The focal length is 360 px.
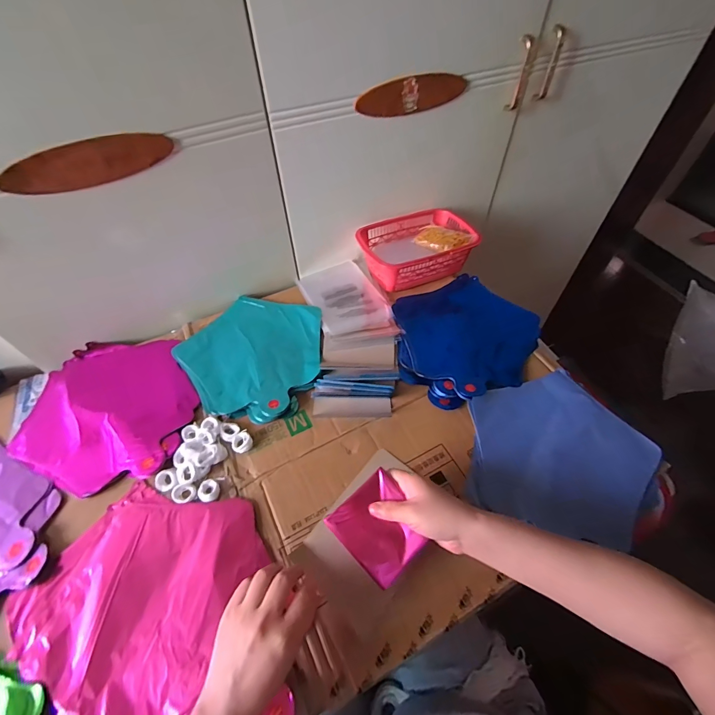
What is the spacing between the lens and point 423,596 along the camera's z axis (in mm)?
397

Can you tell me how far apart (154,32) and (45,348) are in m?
0.513

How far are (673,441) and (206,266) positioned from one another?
2.156m

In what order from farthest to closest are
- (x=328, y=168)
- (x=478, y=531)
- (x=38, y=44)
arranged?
(x=328, y=168), (x=38, y=44), (x=478, y=531)

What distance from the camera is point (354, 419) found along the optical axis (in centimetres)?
52.9

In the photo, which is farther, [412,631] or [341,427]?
[341,427]

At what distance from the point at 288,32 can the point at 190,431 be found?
2.075 ft

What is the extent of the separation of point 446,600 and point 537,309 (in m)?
1.316

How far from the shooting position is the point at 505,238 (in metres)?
1.355

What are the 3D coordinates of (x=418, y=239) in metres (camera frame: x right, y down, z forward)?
(0.120, -0.232, 0.719)

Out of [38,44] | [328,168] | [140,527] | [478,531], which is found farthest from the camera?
[328,168]

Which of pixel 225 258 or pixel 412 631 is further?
pixel 225 258

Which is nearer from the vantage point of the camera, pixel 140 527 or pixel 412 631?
pixel 412 631

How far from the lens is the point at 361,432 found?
516mm

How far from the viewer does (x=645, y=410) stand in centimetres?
176.2

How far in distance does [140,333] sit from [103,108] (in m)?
0.347

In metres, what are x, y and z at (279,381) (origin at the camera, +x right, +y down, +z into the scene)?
(-0.119, 0.037, 0.559)

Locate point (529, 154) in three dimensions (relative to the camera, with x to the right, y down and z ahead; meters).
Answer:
(0.535, -0.631, 1.133)

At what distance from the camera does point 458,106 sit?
0.654m

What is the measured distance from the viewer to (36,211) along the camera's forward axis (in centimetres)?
47.7

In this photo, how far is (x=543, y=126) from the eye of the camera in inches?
40.89

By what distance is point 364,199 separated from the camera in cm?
76.8

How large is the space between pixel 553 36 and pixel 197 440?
83.6 cm
